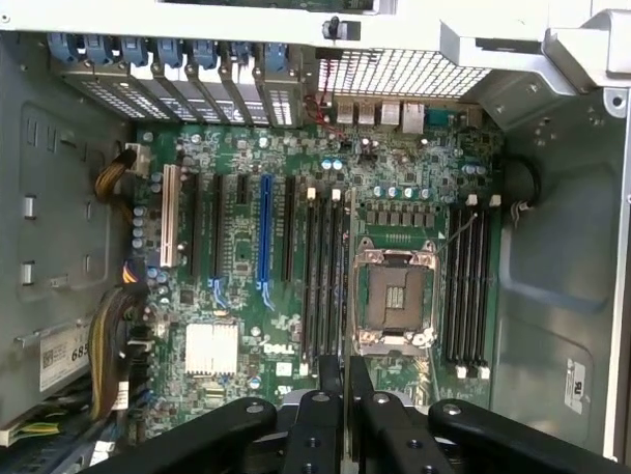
Which is more close to camera, pixel <161, 19> or pixel <303, 218>? Answer in a sentence.
=> Out of pixel <161, 19> and pixel <303, 218>, closest to the camera is pixel <161, 19>.
What's the depth of pixel <375, 204> in this frame? No need to be exact. Answer in a sentence.
=> From the lens, pixel <375, 204> is about 14 inches away.
Can you tell how far pixel <208, 275> is from the camera? No need to be exact. Answer in a sentence.
=> In camera coordinates, pixel <208, 275> has a depth of 14 inches.
Taking depth into account, what's the distance between pixel <303, 218> and pixel <161, 19>? No need to be exact. Answer in a sentence.
=> In the real scene, pixel <303, 218> and pixel <161, 19> are separated by 7 inches, point to point.
